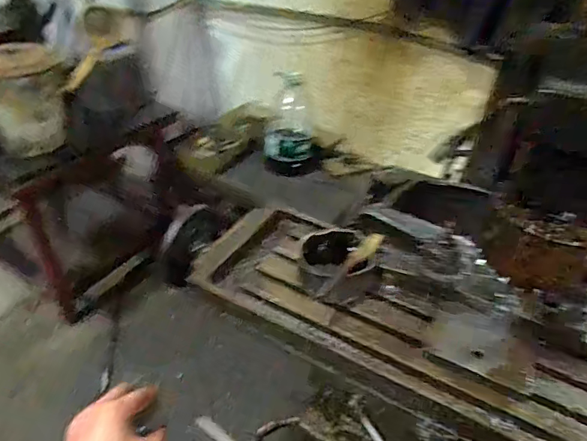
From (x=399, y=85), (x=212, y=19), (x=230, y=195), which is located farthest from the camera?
(x=212, y=19)

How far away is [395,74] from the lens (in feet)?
5.41

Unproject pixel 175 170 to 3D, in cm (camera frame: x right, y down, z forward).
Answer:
(-48.8, -20.5, 183.8)

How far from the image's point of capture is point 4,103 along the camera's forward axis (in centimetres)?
123.1

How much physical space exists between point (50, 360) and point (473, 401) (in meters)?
1.66

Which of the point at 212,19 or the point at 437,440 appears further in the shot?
the point at 212,19

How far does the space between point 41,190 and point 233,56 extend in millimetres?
1051

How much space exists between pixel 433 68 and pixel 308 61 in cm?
52.8

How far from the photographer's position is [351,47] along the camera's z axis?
1719mm

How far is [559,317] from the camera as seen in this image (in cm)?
59.2

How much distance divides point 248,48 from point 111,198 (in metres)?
0.92

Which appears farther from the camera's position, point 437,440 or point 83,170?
point 83,170

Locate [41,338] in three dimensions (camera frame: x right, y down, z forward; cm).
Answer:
(-96.1, 44.9, 168.9)

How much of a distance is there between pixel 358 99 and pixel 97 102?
38.04 inches

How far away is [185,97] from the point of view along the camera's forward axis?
225.4 cm

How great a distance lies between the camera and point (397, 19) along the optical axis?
156.8 centimetres

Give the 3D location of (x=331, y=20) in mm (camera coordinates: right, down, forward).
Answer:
(148, -775, 1719)

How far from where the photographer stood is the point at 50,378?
1.68m

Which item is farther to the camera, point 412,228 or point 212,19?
point 212,19

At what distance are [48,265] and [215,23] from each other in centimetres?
126.3

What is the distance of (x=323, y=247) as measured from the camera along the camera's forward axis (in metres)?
0.68

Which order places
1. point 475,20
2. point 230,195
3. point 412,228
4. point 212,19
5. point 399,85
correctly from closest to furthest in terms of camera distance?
point 412,228 < point 475,20 < point 399,85 < point 230,195 < point 212,19

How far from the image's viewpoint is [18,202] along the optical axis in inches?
58.50
